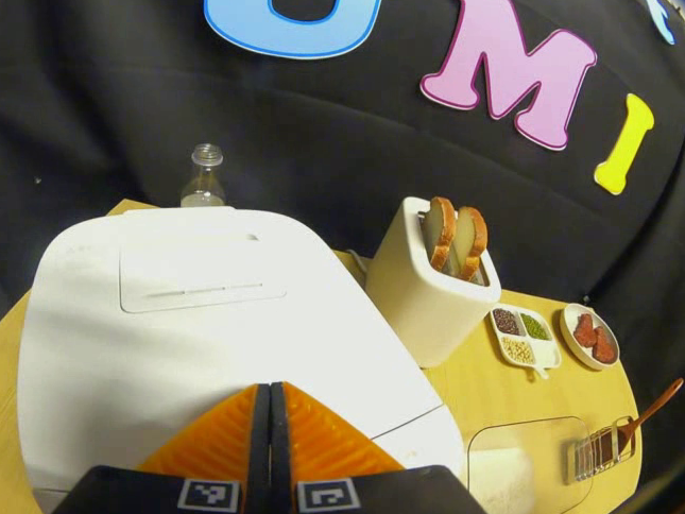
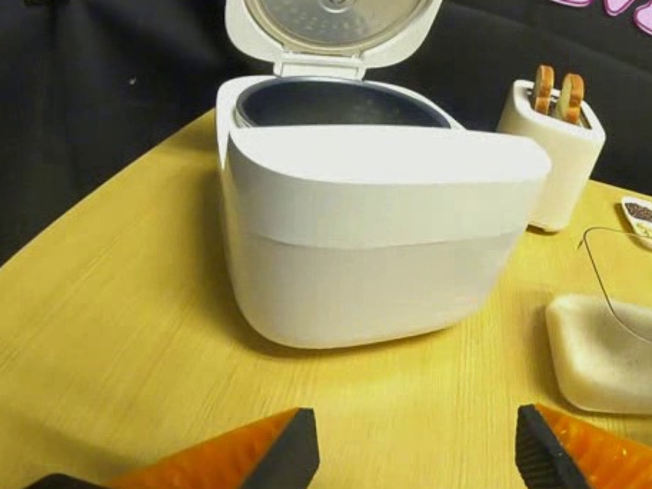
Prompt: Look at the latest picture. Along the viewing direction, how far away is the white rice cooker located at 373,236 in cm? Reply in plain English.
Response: The white rice cooker located at 373,236 appears at a camera distance of 27.1 centimeters.

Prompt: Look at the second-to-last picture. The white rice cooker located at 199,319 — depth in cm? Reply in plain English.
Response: Measured from the camera, the white rice cooker located at 199,319 is 18.9 centimeters away.

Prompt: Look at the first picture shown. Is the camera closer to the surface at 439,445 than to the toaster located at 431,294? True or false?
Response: true

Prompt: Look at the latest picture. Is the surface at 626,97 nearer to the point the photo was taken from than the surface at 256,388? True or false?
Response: false

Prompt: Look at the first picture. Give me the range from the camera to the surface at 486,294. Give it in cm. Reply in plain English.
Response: The camera's distance to the surface at 486,294 comes out to 35.4 centimeters.

